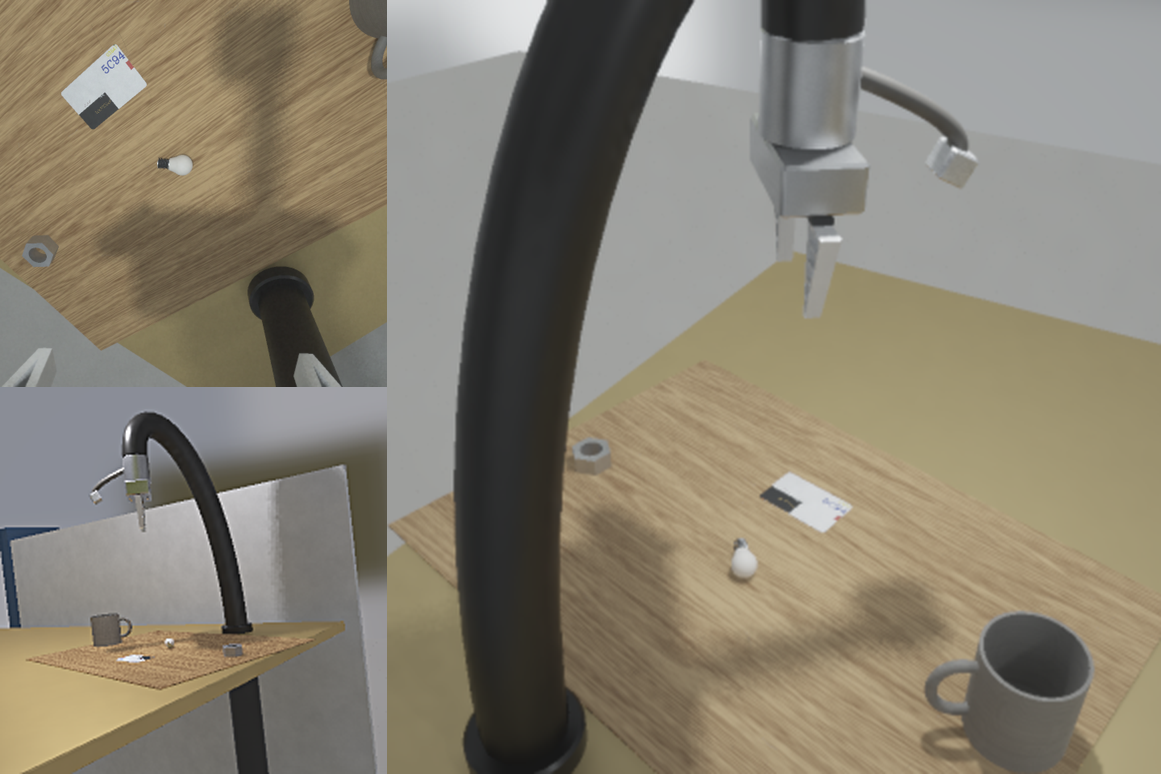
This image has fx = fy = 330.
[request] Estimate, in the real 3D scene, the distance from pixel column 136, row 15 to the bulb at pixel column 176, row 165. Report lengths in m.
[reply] about 0.162 metres
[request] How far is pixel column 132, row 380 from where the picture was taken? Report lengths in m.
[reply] about 1.843 metres
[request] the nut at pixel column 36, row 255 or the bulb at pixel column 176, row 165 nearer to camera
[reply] the bulb
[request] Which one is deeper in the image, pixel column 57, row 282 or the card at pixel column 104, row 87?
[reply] pixel column 57, row 282
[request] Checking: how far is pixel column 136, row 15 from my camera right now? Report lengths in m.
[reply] about 0.341 metres
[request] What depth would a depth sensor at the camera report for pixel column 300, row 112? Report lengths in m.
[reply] about 0.382 metres
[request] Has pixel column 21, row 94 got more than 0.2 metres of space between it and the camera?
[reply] yes
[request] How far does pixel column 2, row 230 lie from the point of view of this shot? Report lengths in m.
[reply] about 0.452 metres
